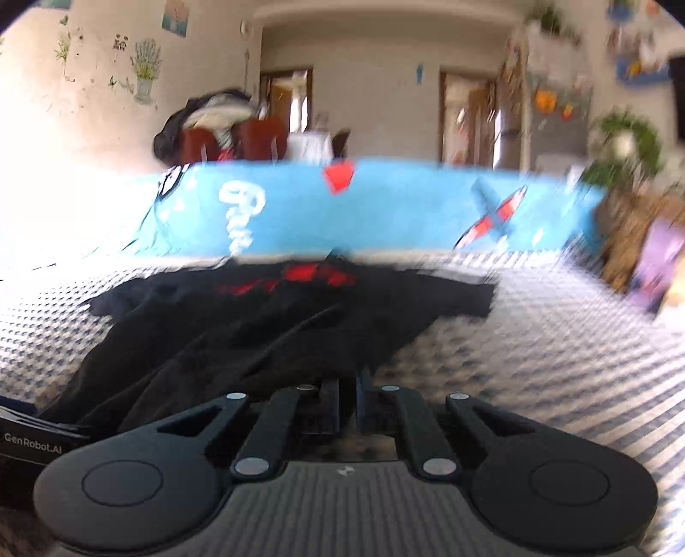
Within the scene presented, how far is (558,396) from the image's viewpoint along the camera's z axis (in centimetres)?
21.7

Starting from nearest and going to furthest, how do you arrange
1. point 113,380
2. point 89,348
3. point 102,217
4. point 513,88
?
1. point 113,380
2. point 89,348
3. point 102,217
4. point 513,88

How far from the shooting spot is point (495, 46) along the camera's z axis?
2.97m

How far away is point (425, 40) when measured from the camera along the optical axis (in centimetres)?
308.8

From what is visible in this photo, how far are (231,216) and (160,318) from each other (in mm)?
284

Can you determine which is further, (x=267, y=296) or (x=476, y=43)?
(x=476, y=43)

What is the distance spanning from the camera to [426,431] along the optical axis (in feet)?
0.23

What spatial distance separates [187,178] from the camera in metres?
0.52

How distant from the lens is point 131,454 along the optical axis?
0.05 meters

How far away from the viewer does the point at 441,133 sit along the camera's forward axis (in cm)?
366.7

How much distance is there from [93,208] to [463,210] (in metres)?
0.76

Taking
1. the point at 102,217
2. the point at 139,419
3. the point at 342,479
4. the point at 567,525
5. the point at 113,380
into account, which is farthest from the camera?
the point at 102,217

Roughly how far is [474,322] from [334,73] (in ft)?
14.23

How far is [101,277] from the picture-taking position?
460 millimetres

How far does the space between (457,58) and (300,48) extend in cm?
208.7

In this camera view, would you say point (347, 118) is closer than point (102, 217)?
No

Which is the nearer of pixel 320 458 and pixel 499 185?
pixel 320 458

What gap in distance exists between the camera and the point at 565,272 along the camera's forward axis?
48.5 cm

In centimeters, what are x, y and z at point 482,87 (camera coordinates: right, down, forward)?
(190.5, -291.7, 342.1)

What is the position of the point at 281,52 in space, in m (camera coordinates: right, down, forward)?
(-0.864, -3.312, 3.329)

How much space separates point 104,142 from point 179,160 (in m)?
0.53

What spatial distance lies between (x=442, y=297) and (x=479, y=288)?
0.206ft

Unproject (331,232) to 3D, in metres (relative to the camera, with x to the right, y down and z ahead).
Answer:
(-0.024, -0.112, 0.545)
